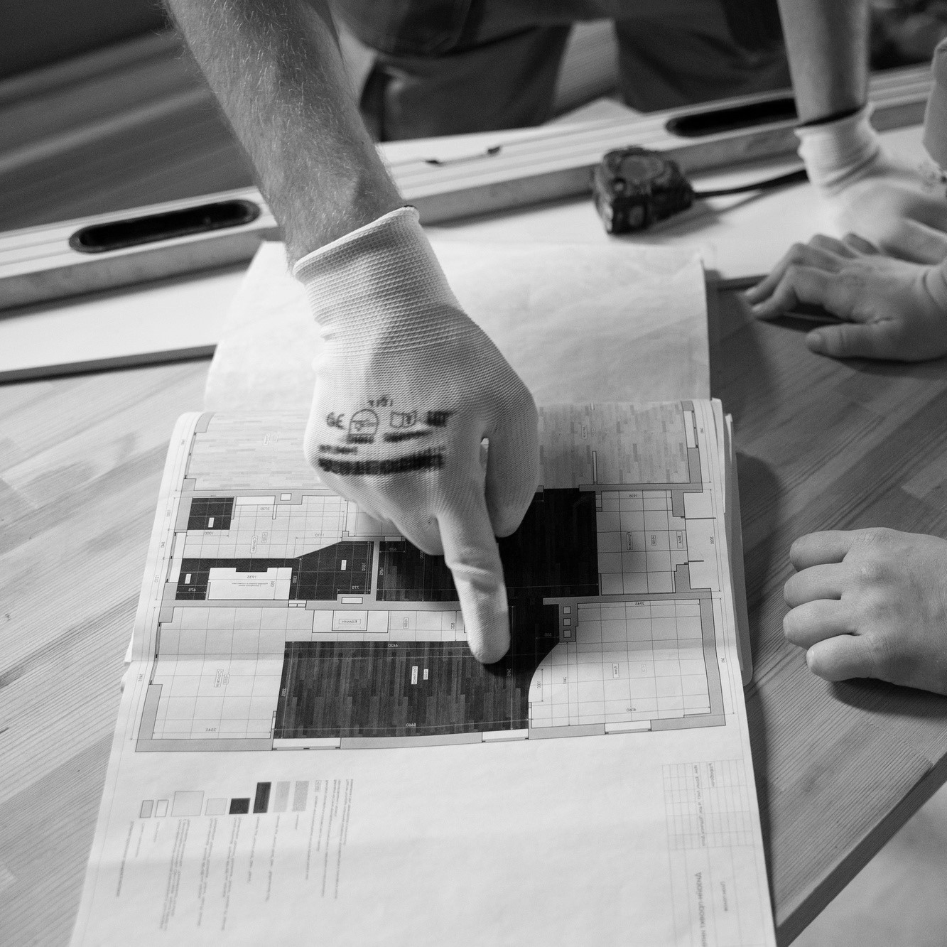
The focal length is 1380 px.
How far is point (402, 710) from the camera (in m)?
0.68
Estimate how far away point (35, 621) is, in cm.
71.9
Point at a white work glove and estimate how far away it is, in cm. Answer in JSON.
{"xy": [418, 412], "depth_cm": 71.3}
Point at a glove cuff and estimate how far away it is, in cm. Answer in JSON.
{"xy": [376, 278], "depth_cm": 72.5}
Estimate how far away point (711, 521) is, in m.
0.72
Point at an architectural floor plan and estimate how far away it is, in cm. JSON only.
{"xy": [397, 619], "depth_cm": 70.1}
